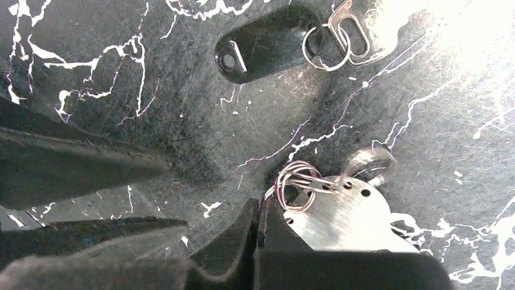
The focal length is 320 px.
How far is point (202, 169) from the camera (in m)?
0.17
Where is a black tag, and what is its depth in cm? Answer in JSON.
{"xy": [258, 48], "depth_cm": 13.0}
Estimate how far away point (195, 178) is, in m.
0.17
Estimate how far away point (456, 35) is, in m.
0.11
